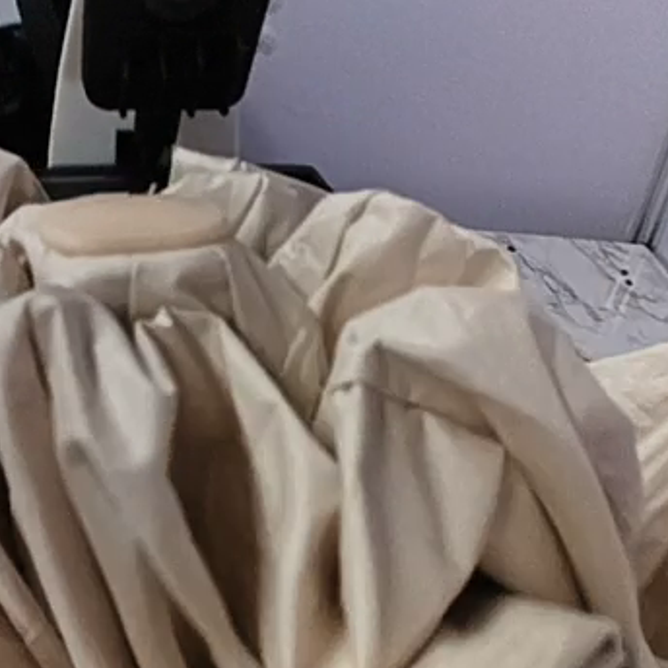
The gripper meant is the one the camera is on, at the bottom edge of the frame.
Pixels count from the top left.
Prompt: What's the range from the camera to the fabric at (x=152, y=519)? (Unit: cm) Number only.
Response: 6.3

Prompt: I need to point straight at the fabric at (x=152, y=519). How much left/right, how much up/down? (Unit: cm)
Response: left 1.3; up 4.2

